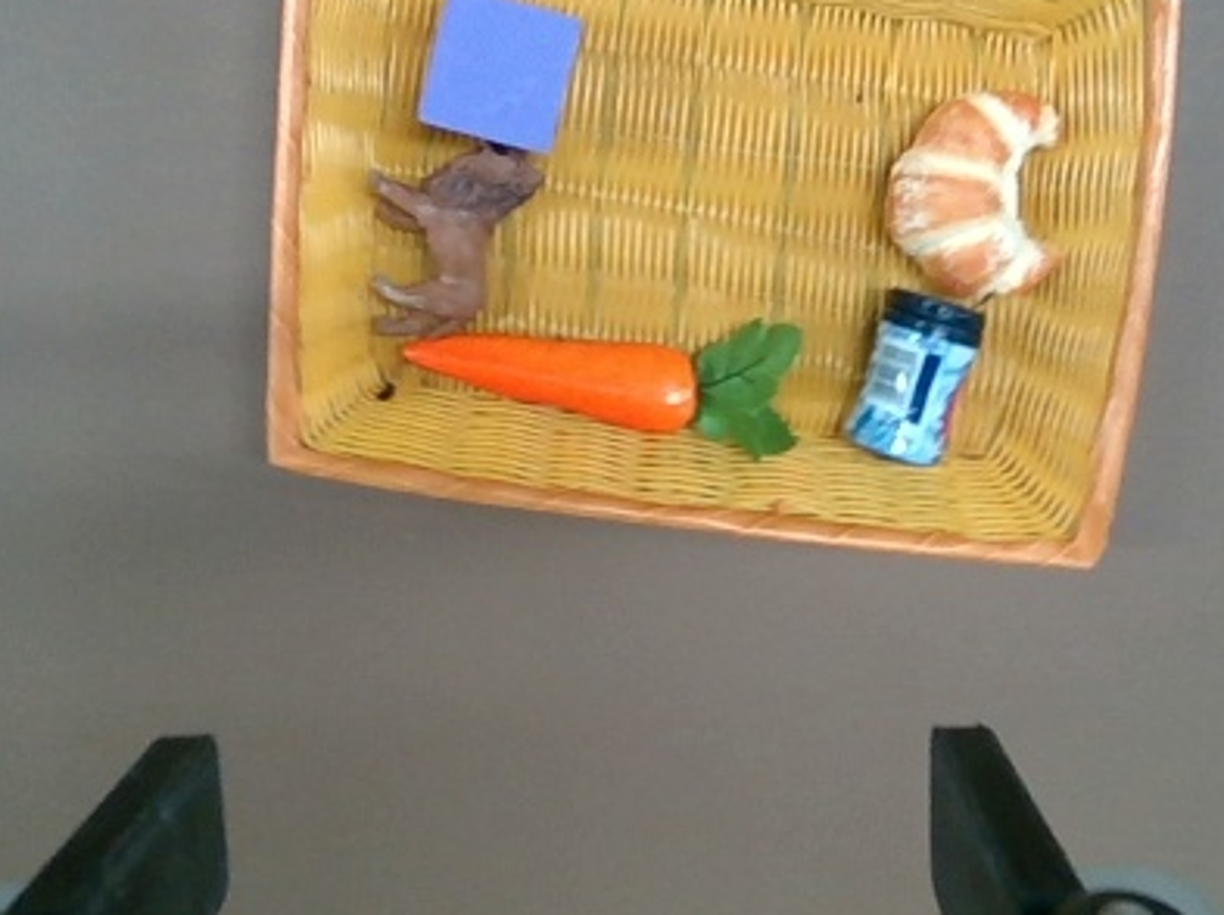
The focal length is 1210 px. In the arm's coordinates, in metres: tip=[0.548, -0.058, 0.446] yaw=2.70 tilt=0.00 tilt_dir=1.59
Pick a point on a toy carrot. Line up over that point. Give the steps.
Toy carrot: at (636, 384)
Spot straight below the gripper: (629, 323)
Gap right in the picture ≈ 0.003 m
Gap up in the picture ≈ -0.026 m
Picture right, in the arm's axes = (cos(yaw), sin(yaw)) = (cos(2.70), sin(2.70)) = (-0.904, 0.427)
Picture up, in the arm's axes = (-sin(yaw), cos(yaw)) = (-0.427, -0.904)
Move = gap right × picture right + gap up × picture up = 0.003 × (-0.904, 0.427) + (-0.026) × (-0.427, -0.904) = (0.008, 0.025) m
New position = tip + move = (0.548, -0.058) + (0.008, 0.025) = (0.556, -0.033) m
Length of the move = √(0.008² + 0.025²) = 0.026 m
Lined up before moving (within 0.02 m)? 0.026 ≥ 0.02, so no
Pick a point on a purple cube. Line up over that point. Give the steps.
Purple cube: at (506, 54)
Spot straight below the gripper: (629, 323)
Gap right in the picture ≈ -0.050 m
Gap up in the picture ≈ 0.128 m
Picture right, in the arm's axes = (cos(yaw), sin(yaw)) = (cos(2.70), sin(2.70)) = (-0.904, 0.427)
Picture up, in the arm's axes = (-sin(yaw), cos(yaw)) = (-0.427, -0.904)
Move = gap right × picture right + gap up × picture up = -0.050 × (-0.904, 0.427) + 0.128 × (-0.427, -0.904) = (-0.009, -0.137) m
New position = tip + move = (0.548, -0.058) + (-0.009, -0.137) = (0.539, -0.195) m
Length of the move = √((-0.009)² + (-0.137)²) = 0.137 m
Lined up before moving (within 0.02 m)? 0.137 ≥ 0.02, so no
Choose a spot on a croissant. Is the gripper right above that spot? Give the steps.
Croissant: at (954, 182)
Spot straight below the gripper: (629, 323)
Gap right in the picture ≈ 0.152 m
Gap up in the picture ≈ 0.070 m
Picture right, in the arm's axes = (cos(yaw), sin(yaw)) = (cos(2.70), sin(2.70)) = (-0.904, 0.427)
Picture up, in the arm's axes = (-sin(yaw), cos(yaw)) = (-0.427, -0.904)
Move = gap right × picture right + gap up × picture up = 0.152 × (-0.904, 0.427) + 0.070 × (-0.427, -0.904) = (-0.167, 0.002) m
New position = tip + move = (0.548, -0.058) + (-0.167, 0.002) = (0.381, -0.056) m
Length of the move = √((-0.167)² + 0.002²) = 0.167 m
Lined up (within 0.02 m)? 0.167 ≥ 0.02, so no
